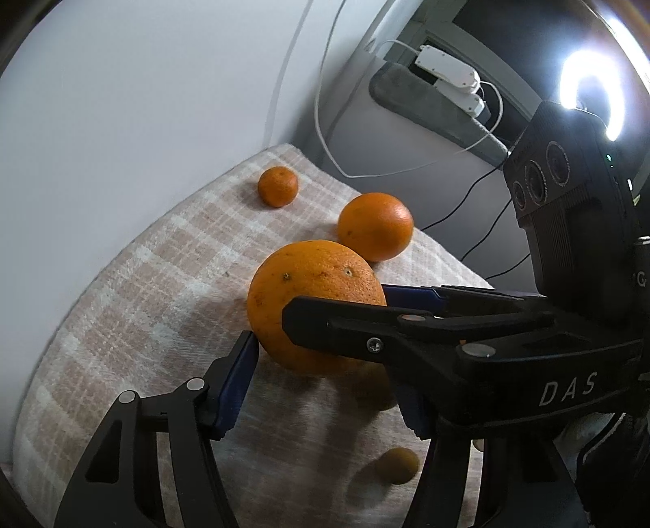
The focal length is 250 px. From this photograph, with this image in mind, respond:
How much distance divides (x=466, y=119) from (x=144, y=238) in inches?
19.02

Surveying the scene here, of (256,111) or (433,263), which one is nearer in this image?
(256,111)

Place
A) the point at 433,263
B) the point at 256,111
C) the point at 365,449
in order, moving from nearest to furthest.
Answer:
the point at 365,449
the point at 256,111
the point at 433,263

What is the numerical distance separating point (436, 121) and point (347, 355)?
43.3 cm

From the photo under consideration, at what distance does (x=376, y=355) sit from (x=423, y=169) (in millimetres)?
434

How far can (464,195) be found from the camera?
0.406 m

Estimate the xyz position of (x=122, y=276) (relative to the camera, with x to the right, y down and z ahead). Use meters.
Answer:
(-0.123, 0.004, 0.119)

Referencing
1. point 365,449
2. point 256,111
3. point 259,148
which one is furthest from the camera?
point 259,148

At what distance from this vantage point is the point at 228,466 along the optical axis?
0.283 feet

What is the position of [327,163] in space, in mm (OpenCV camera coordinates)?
(15, -212, 465)

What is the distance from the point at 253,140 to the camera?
0.239 m

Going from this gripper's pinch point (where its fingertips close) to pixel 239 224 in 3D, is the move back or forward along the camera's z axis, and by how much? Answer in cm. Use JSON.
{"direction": "forward", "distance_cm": 6.2}

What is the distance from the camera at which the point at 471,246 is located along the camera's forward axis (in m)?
0.461

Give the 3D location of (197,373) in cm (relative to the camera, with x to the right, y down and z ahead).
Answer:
(-6.4, 5.4, 11.1)

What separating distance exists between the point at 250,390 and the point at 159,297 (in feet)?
0.246

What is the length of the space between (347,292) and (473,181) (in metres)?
0.428

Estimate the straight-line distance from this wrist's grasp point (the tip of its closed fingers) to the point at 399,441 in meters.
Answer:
0.095

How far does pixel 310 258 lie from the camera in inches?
4.46

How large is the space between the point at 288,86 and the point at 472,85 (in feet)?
0.969

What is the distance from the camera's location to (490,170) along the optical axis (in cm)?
35.5

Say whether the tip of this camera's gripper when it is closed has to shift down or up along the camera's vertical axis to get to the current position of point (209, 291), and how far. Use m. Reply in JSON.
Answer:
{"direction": "up", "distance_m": 0.021}

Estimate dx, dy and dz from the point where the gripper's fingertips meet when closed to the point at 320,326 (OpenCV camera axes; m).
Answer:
(0.000, -0.015, -0.045)

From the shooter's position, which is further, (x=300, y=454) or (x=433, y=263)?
(x=433, y=263)

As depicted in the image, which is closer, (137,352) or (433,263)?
(137,352)

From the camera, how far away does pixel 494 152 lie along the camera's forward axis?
332 mm

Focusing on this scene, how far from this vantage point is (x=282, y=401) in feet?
0.401

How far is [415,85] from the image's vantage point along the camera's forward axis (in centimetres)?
31.8
